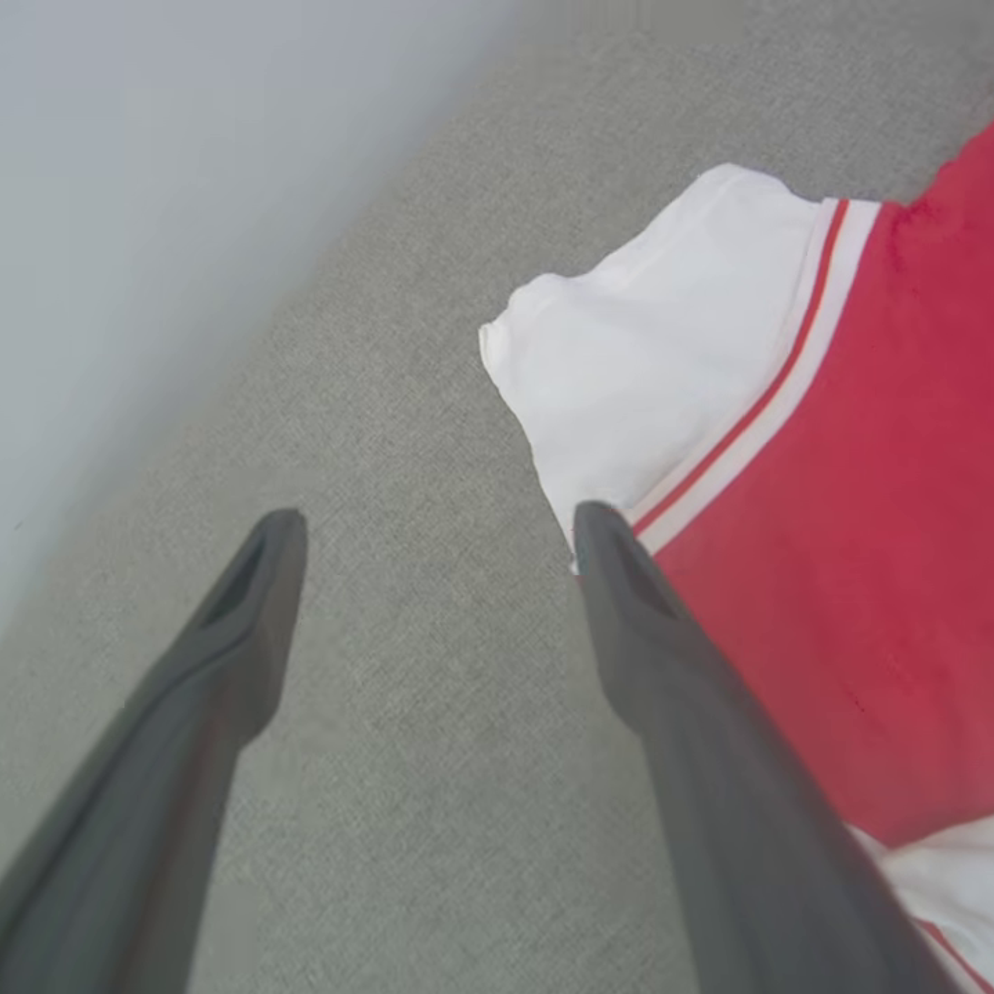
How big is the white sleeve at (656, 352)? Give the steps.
Real size ≈ 12.9 cm
Edges: (525, 434), (818, 253)
Apparent size = √((818 - 525)² + (434 - 253)²) = 344 px
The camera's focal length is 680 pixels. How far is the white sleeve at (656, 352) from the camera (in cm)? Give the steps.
Depth = focal length × real size / apparent size = 680 × 12.9 / 344 = 25.5 cm
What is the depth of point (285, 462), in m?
0.336
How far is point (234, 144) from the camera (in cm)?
43.2
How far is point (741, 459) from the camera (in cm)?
24.3
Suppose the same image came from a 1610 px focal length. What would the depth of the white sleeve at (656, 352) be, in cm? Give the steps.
Depth = focal length × real size / apparent size = 1610 × 12.9 / 344 = 60.4 cm
